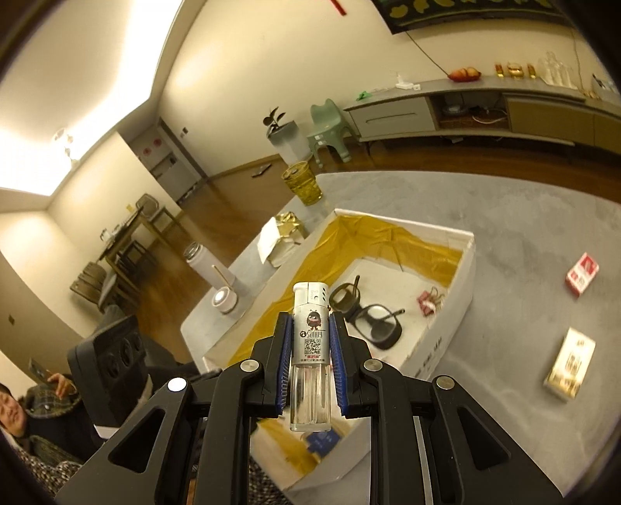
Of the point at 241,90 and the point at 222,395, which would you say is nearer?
the point at 222,395

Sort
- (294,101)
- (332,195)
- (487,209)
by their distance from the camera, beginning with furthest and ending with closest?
(294,101)
(332,195)
(487,209)

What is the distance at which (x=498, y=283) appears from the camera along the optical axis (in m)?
0.24

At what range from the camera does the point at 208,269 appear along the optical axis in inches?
21.64

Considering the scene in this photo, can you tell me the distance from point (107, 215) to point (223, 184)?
1988 millimetres

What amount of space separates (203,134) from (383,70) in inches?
125.08

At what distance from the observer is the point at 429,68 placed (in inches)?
40.28

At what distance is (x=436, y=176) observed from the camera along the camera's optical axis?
456 mm

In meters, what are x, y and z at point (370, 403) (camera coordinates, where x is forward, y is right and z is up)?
(0.065, 0.020, -0.047)

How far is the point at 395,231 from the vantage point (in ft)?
0.92

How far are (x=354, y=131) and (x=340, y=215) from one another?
1.80m

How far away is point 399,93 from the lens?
1.12 meters

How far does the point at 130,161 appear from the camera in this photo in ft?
8.85

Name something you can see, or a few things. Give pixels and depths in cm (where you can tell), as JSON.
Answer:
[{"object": "white flask", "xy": [211, 267], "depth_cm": 54.7}, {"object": "box", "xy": [463, 280], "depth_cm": 19.7}, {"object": "person", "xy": [24, 418]}, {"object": "clear lighter", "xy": [311, 350]}, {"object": "red pack", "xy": [581, 273]}]

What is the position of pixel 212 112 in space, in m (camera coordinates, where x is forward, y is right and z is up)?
(2.710, -1.334, 2.024)

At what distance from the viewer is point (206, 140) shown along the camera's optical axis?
136.64 inches

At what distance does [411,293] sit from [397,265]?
0.05 meters

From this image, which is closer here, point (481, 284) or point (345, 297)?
point (481, 284)
